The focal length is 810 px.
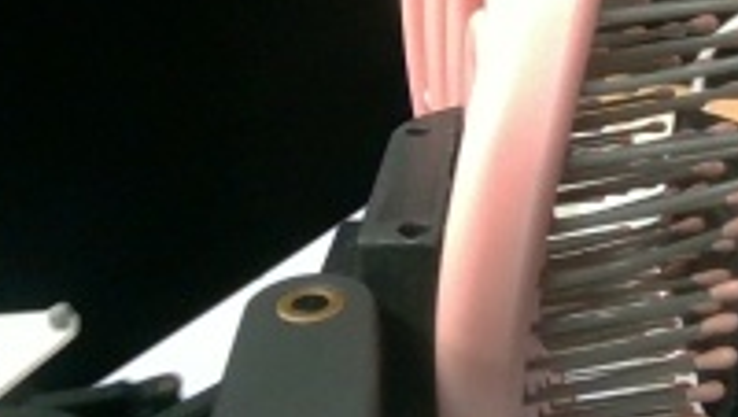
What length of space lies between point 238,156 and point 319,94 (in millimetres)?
155

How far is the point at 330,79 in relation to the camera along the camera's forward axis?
4.090ft

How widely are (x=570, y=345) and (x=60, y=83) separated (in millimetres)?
1068

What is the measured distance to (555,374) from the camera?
0.264 feet

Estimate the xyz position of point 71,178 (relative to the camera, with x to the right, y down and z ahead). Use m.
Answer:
(-0.375, -0.041, 1.098)

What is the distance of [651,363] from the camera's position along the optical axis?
0.260 ft

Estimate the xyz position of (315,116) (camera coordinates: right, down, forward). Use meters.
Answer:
(-0.078, -0.144, 1.255)

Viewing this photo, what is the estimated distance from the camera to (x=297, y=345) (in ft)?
0.224

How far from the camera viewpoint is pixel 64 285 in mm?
1134

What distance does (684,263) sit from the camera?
7.8 centimetres

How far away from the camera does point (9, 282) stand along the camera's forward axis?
1097 millimetres

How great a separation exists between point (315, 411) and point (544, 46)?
3.2 cm

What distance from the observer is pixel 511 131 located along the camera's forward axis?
0.062 meters

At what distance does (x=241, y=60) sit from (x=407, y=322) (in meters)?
1.124

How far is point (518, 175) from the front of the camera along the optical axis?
6.2 cm

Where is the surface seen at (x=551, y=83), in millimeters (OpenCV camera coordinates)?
(14, -10, 61)

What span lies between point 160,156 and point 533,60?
1126mm

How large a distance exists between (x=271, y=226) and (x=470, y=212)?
47.88 inches
